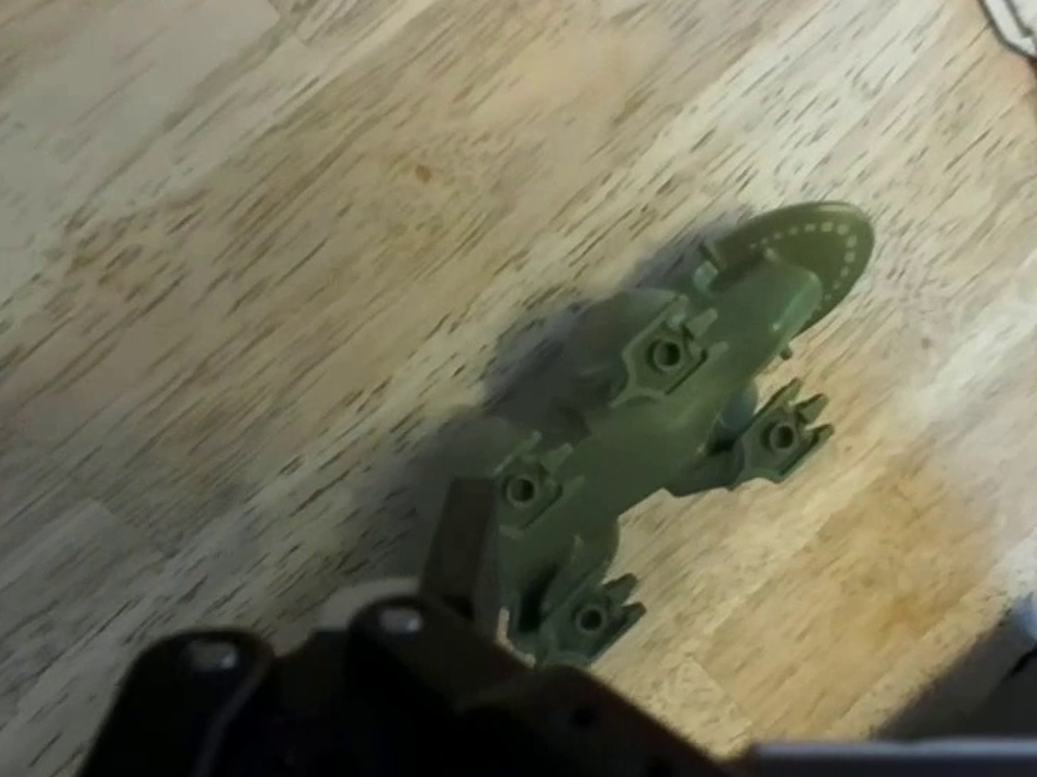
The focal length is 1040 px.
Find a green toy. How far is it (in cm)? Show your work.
Position in the image: (639, 419)
Edge pixels: (581, 317), (739, 484)
Span in the image = √((739 − 581)² + (484 − 317)²) = 230 px
Physical span ≈ 5.0 cm
Depth = focal length × physical span ÷ span in the image = 1040 × 5.0 ÷ 230 = 22.6 cm
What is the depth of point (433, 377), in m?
0.252
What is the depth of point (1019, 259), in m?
0.310
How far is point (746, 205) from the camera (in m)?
0.270
